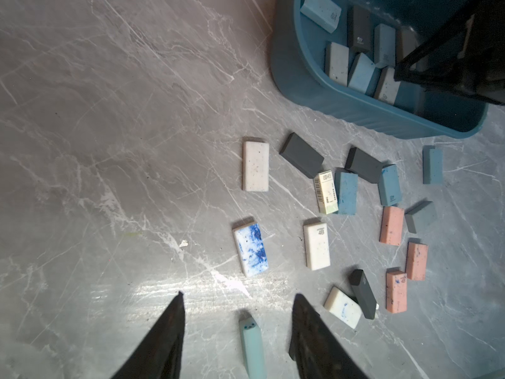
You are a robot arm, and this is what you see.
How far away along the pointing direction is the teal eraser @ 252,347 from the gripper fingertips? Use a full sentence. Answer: Counting only the direction the gripper points, the teal eraser @ 252,347 is ahead of the jaw tips by 4.9 centimeters.
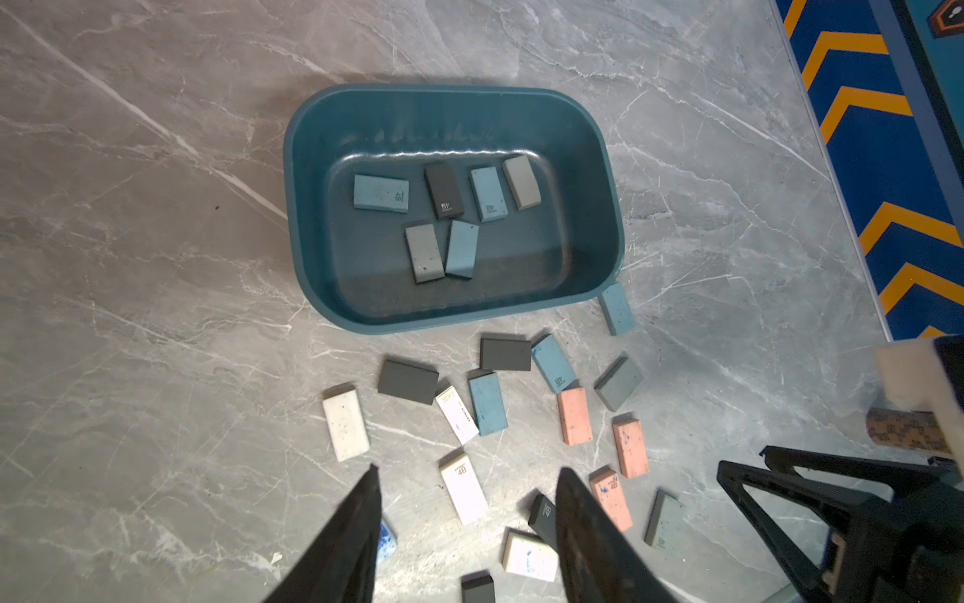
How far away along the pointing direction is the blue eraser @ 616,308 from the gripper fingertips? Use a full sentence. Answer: Counting only the direction the gripper points, the blue eraser @ 616,308 is ahead of the jaw tips by 22.4 centimeters.
